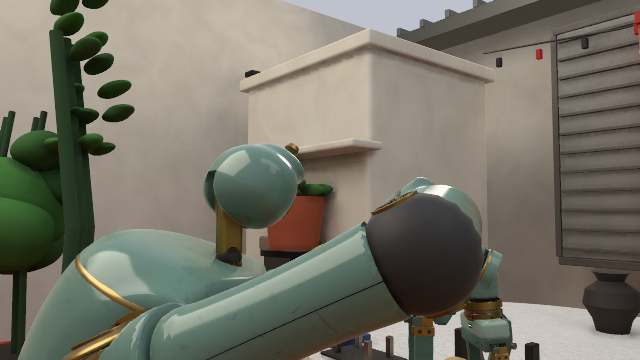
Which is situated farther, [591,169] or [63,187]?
[591,169]

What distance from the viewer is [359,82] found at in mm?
3074

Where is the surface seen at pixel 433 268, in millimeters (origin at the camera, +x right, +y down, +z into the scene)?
(76, 60, 336)

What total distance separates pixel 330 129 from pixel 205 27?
2.00m

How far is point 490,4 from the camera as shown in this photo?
4499mm

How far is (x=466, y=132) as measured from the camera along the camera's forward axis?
3599mm

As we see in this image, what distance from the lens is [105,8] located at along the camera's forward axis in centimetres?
400.2

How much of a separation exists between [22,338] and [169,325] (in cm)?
230.2

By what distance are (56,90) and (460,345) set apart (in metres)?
1.88

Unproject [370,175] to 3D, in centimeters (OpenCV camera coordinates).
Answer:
(30.2, -2.7, 298.2)

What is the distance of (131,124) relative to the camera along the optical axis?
408.4 centimetres

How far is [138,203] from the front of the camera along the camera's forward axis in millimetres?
4087

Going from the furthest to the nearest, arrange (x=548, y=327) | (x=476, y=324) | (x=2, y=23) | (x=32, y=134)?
(x=2, y=23) > (x=32, y=134) > (x=548, y=327) > (x=476, y=324)

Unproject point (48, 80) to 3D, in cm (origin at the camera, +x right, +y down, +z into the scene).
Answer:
(-202.4, -74.2, 371.7)

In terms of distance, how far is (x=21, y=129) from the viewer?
359.1 centimetres

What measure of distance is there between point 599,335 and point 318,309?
1618mm

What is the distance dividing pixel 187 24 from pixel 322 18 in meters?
1.61

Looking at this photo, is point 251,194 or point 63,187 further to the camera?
point 63,187

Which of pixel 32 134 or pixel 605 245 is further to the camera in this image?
pixel 605 245

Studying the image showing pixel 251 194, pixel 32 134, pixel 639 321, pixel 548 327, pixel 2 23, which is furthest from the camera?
pixel 2 23

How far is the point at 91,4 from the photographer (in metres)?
2.25

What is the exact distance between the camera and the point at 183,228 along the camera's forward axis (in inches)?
170.02

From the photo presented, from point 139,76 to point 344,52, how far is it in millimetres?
1939
